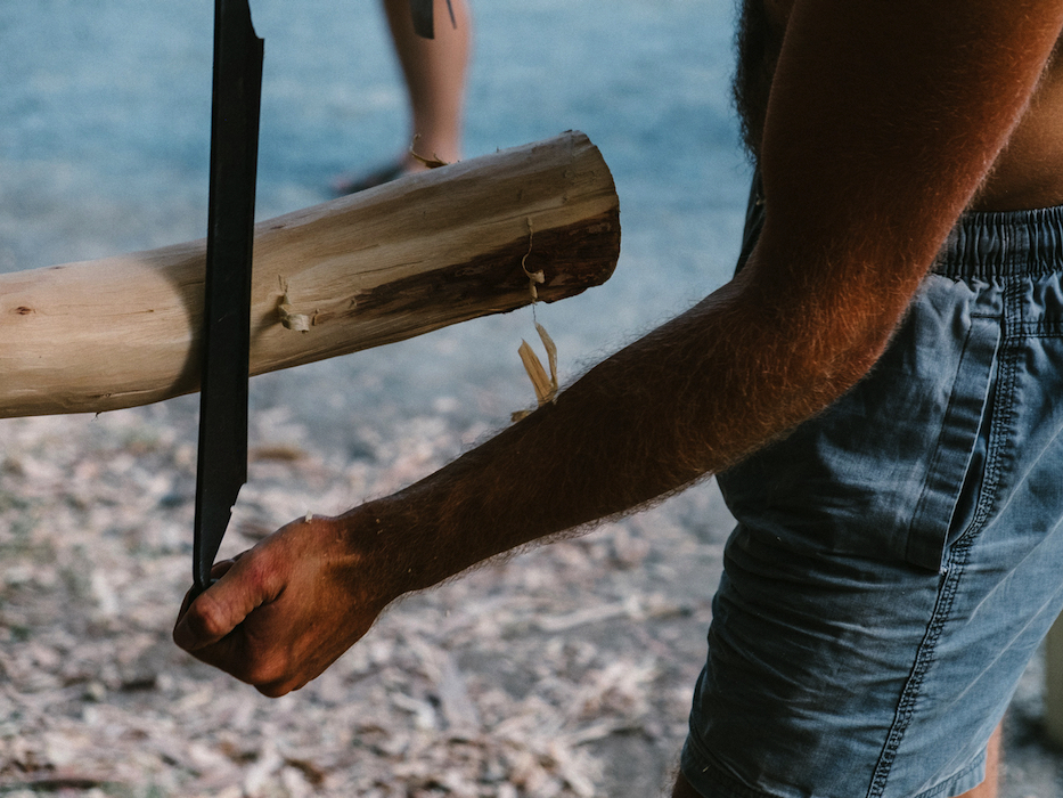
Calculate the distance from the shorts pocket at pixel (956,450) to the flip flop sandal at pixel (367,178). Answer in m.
2.83 m
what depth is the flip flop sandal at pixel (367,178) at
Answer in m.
3.88 m
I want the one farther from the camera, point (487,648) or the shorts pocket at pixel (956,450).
point (487,648)
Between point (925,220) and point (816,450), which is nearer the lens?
point (925,220)
